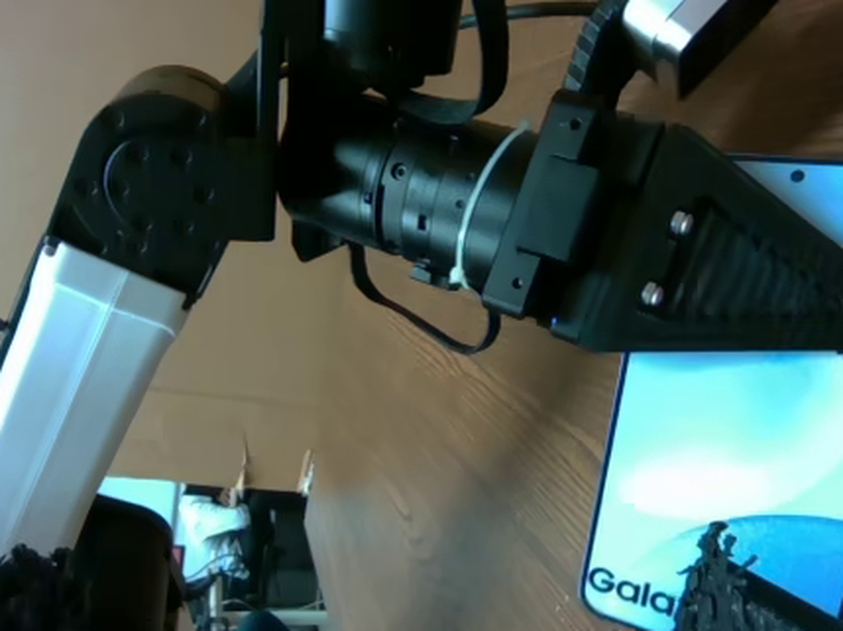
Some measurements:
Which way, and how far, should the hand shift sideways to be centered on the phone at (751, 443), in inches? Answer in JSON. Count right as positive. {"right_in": 4.8}
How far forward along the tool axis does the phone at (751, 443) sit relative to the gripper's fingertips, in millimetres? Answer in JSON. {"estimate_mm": 107}
